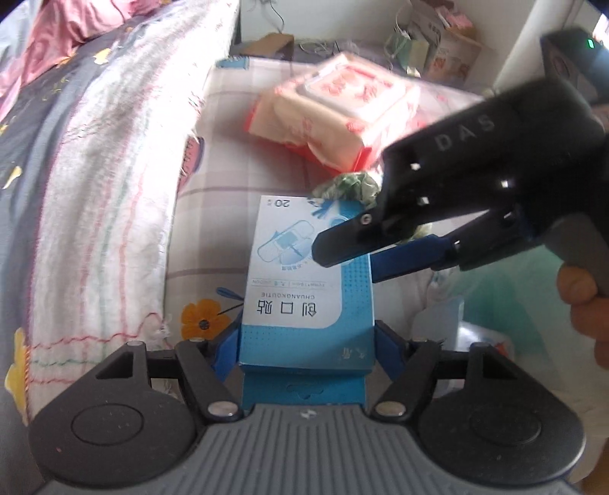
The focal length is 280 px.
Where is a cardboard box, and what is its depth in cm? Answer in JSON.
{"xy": [307, 315], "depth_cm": 14.0}
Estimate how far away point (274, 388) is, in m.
0.130
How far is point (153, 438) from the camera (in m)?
0.045
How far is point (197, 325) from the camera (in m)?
0.178
